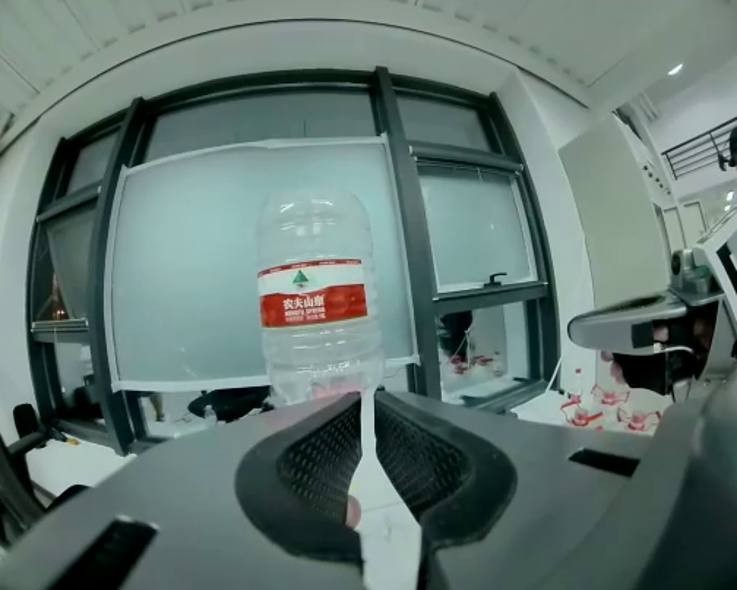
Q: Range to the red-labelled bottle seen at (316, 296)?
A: 33.5 centimeters
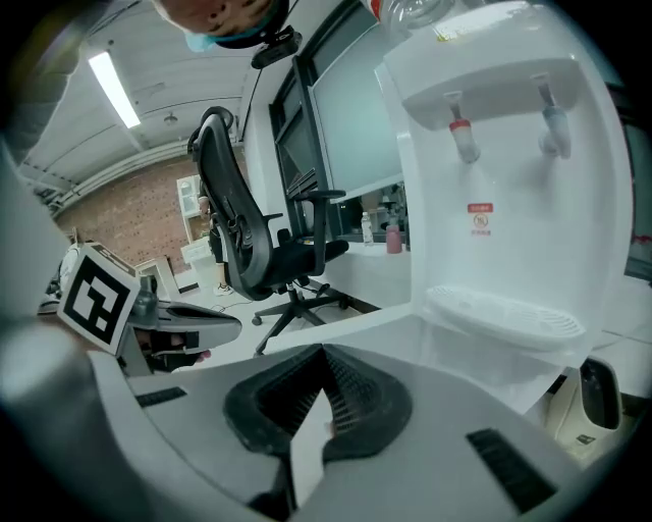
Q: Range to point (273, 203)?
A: 194.7 centimeters
